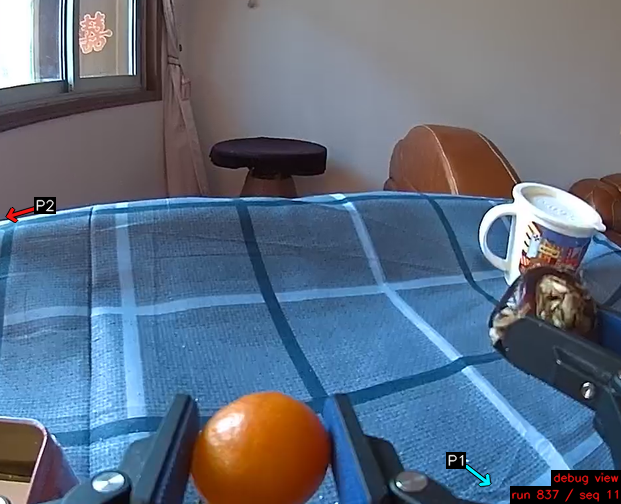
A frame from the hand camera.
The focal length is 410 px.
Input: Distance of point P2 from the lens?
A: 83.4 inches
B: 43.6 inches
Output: B
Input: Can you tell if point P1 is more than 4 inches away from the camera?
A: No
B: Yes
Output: B
